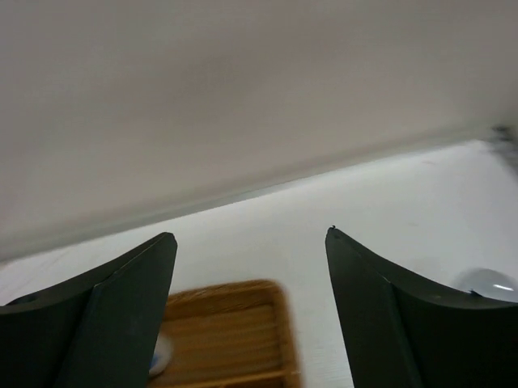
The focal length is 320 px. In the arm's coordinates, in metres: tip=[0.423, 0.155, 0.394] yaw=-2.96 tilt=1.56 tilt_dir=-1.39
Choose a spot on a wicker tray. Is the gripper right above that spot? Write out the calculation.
Wicker tray: at (229, 331)
Spot straight below the gripper: (329, 379)
Offset right in the picture ≈ -0.143 m
Offset up in the picture ≈ 0.073 m
Picture right, in the arm's axes = (cos(yaw), sin(yaw)) = (cos(-2.96), sin(-2.96)) = (-0.984, -0.181)
Picture up, in the arm's axes = (-sin(yaw), cos(yaw)) = (0.181, -0.984)
Move = offset right · picture right + offset up · picture up = -0.143 · (-0.984, -0.181) + 0.073 · (0.181, -0.984) = (0.154, -0.046) m
New position = tip + move = (0.423, 0.155) + (0.154, -0.046) = (0.577, 0.109) m
Distance to move = √(0.154² + (-0.046)²) = 0.161 m
Lined up (within 0.02 m)? 0.161 ≥ 0.02, so no
